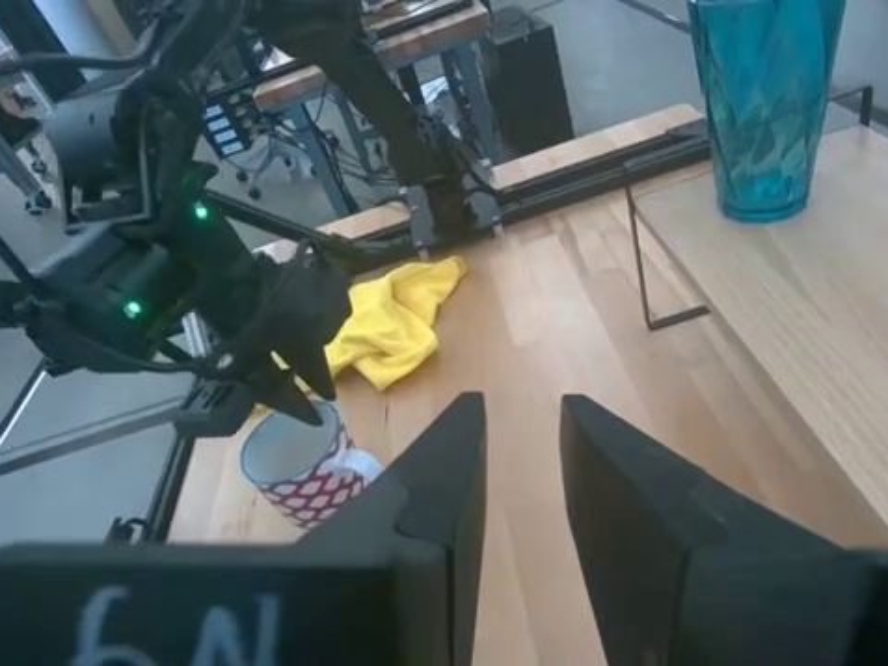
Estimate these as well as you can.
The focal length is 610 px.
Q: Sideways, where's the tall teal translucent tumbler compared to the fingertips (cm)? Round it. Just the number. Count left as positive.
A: -18
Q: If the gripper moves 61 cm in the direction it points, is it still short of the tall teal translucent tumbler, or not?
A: No.
